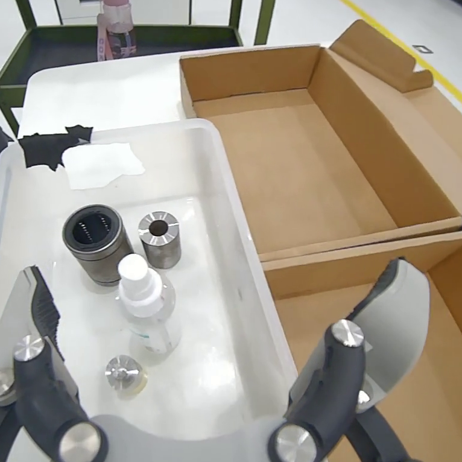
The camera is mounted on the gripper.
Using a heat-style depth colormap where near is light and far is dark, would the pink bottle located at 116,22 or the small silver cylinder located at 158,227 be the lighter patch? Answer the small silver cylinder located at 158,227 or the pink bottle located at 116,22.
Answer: The small silver cylinder.
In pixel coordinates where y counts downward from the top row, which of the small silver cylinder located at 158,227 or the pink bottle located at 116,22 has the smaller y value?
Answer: The pink bottle.
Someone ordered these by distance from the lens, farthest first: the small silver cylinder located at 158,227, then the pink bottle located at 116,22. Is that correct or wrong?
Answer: Wrong.
